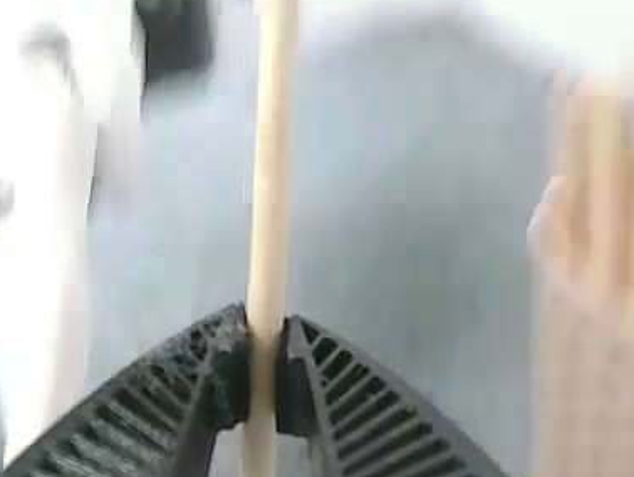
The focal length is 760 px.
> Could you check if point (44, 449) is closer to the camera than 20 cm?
yes
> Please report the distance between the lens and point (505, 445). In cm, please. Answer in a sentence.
The estimated depth of point (505, 445) from the camera is 36.1 cm.
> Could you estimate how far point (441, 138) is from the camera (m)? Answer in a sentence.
Point (441, 138) lies at roughly 0.553 m from the camera.
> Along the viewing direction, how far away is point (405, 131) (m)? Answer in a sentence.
The distance from the camera to point (405, 131) is 0.565 m.
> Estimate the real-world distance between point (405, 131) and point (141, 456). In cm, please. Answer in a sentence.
The estimated distance from point (141, 456) to point (405, 131) is 49.1 cm.
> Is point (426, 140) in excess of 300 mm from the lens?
yes
